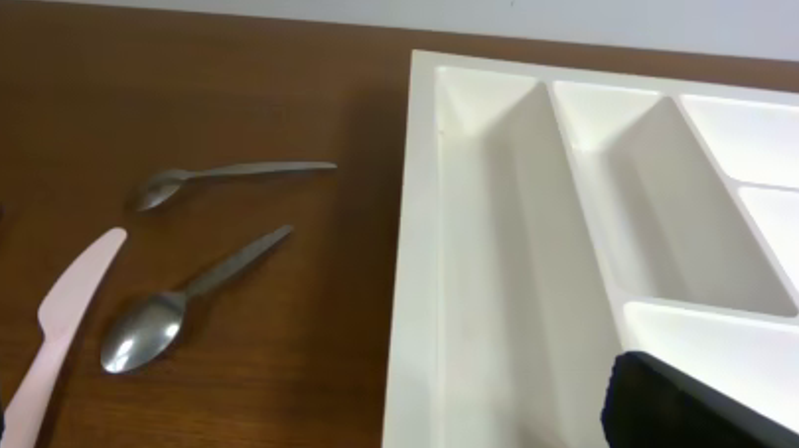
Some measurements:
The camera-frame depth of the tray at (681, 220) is 38 centimeters.
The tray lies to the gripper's right.
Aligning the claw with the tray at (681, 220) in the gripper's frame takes 22 centimeters to the right and 12 centimeters down.
